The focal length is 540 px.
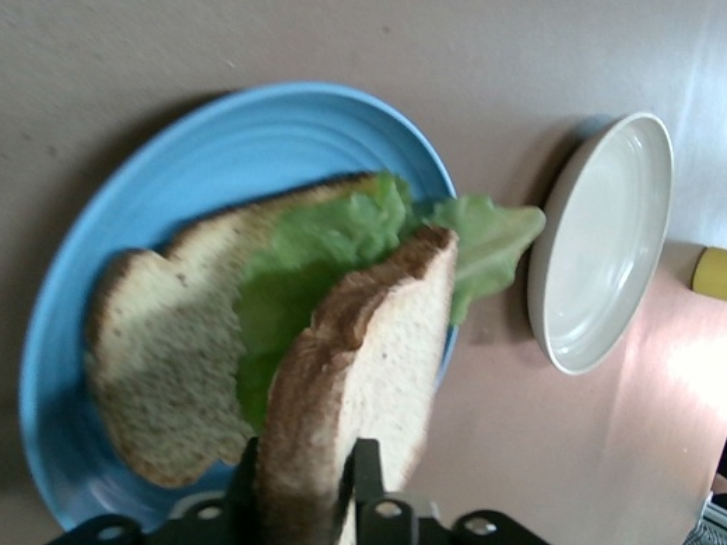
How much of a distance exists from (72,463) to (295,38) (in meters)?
0.170

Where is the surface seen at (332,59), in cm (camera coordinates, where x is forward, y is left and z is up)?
(21.7, 1.3, 8.6)

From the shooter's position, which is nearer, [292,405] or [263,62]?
[292,405]

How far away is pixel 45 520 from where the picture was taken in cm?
18.8

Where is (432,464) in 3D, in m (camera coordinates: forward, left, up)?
(0.362, -0.046, -0.127)

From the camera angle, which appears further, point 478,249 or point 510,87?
point 510,87

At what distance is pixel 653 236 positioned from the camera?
46.8 centimetres

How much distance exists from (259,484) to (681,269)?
63.1cm

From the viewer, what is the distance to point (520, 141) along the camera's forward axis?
0.328m

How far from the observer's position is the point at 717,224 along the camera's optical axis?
683mm

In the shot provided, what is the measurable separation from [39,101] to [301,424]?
118 mm

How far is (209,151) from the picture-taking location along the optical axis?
0.180 metres

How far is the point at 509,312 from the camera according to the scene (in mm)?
376

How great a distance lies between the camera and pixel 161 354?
18.2 centimetres

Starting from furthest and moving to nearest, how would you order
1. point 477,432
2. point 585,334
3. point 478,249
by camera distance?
point 585,334, point 477,432, point 478,249

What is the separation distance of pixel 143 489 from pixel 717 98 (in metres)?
0.622

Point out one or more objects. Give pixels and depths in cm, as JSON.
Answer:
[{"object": "bottom bread slice", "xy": [169, 358], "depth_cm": 18.4}, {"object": "ruffled lettuce leaf", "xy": [316, 264], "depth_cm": 19.6}, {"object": "top bread slice", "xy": [366, 384], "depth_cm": 15.9}]

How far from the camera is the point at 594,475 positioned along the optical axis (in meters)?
0.614
